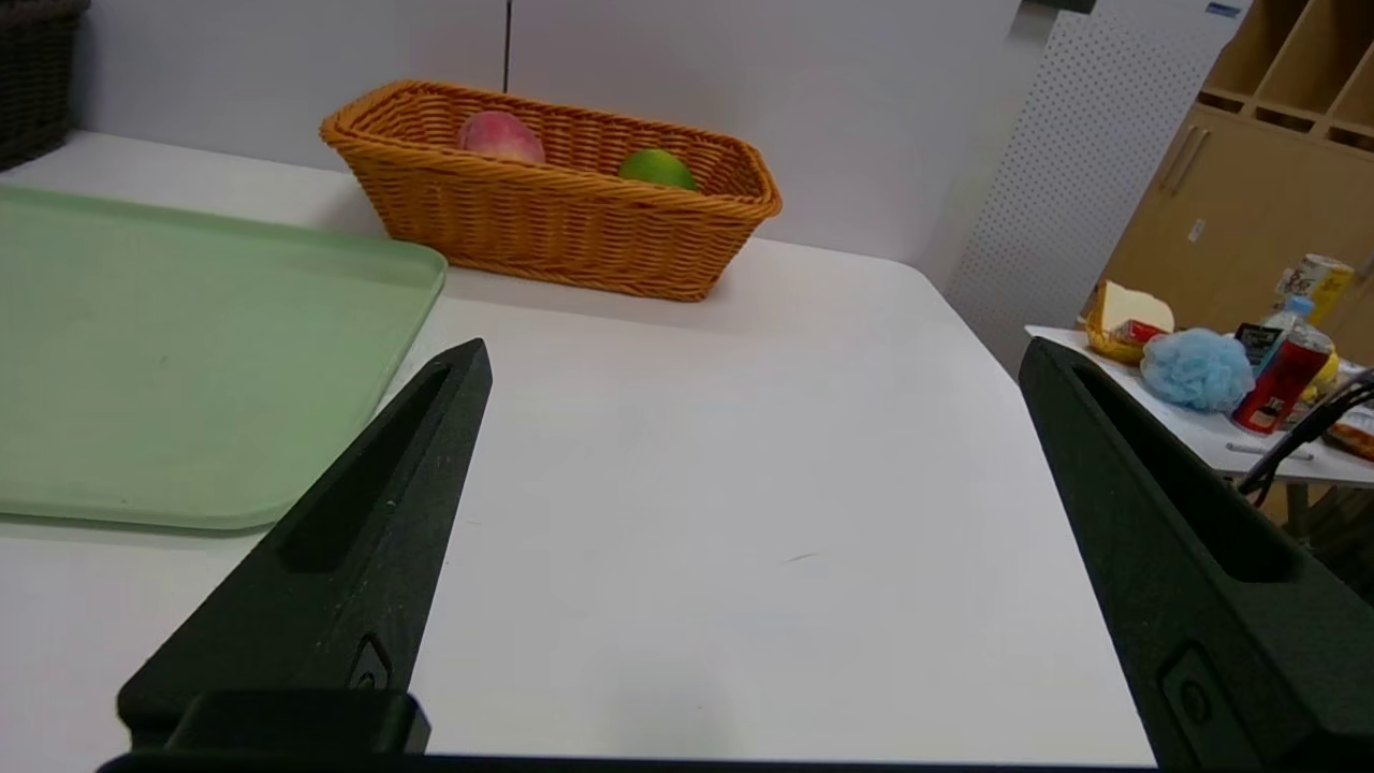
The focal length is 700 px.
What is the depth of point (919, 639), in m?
0.278
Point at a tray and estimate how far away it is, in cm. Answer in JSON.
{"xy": [207, 331], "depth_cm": 36.2}
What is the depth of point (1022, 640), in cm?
28.8
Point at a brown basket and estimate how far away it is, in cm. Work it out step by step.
Pixel: (551, 221)
Endpoints: (341, 155), (755, 228)
Apparent size = √((755 − 341)² + (228 − 155)²) = 420 px
Real size ≈ 25.8 cm
Depth = focal length × real size / apparent size = 700 × 25.8 / 420 = 43.0 cm
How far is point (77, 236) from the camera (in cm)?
41.7
